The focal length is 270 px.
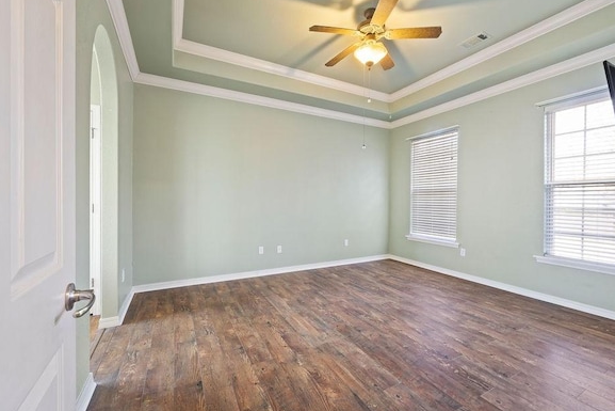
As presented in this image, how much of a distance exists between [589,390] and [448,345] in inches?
32.9

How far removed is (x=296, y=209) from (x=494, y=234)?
2.87 metres

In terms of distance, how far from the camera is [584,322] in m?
2.57

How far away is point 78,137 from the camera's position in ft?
4.83

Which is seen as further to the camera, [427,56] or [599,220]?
[427,56]

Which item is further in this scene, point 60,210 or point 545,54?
point 545,54

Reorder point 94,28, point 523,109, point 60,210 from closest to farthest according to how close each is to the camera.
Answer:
point 60,210 < point 94,28 < point 523,109

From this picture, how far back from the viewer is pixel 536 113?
3214 mm

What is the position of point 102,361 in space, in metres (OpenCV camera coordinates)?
(-1.48, 1.13, 2.03)

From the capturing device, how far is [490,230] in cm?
370

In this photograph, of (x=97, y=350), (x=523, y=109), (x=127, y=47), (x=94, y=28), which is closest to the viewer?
(x=94, y=28)

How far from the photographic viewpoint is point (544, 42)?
110 inches

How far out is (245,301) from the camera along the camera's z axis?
10.4 feet

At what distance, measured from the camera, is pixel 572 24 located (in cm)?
258

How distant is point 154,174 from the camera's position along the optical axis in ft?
11.6

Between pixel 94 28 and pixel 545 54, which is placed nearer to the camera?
pixel 94 28

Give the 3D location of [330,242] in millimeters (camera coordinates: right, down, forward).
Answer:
(419, 656, 4781)

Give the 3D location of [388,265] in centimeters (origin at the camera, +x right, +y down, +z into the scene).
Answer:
(146, 107, 483)

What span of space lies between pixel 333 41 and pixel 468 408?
3519mm

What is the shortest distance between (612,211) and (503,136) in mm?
1408

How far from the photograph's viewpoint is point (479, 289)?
353 centimetres

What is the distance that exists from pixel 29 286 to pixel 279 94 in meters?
3.89

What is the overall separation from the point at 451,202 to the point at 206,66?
4.00 meters
